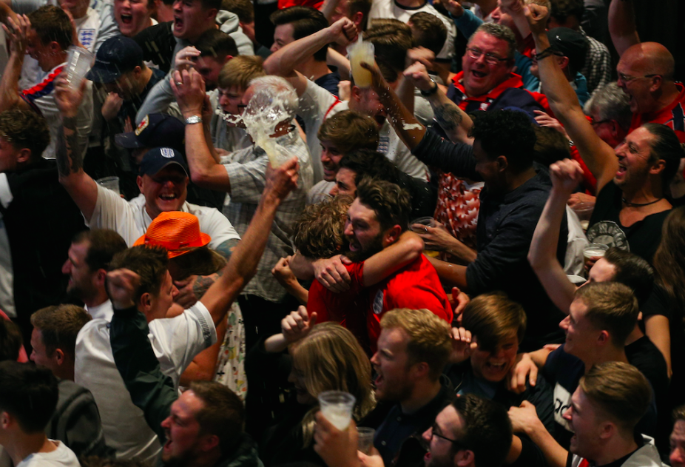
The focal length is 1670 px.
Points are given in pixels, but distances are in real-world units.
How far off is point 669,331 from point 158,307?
2.26m

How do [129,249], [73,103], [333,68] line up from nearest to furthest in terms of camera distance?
[129,249], [73,103], [333,68]

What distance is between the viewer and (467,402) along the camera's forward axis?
6.00 meters

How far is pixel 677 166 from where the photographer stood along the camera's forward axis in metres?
8.72

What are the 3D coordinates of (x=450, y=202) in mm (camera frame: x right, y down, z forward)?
(600, -172, 9257)

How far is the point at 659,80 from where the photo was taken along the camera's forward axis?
34.0 ft

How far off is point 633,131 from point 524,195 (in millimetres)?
984

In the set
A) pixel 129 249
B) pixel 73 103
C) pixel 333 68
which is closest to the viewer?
pixel 129 249

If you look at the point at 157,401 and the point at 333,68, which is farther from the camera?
the point at 333,68

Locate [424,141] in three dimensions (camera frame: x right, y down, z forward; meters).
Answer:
(0.46, -0.51, 9.27)

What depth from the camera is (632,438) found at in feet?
19.4

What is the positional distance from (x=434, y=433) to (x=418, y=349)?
65 centimetres

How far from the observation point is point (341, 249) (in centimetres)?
808

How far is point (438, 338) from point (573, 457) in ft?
2.35

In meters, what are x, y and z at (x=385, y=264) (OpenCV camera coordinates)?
(0.19, 0.14, 7.50)

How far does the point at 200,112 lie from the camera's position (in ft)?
32.6

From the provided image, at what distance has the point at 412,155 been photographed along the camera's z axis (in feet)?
33.4

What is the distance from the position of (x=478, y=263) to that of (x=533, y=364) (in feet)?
3.51

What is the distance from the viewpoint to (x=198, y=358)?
780 cm

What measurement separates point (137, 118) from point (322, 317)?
4529 millimetres

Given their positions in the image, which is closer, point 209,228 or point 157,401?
point 157,401

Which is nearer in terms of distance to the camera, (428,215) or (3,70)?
(428,215)

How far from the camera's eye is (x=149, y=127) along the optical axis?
10.7 meters
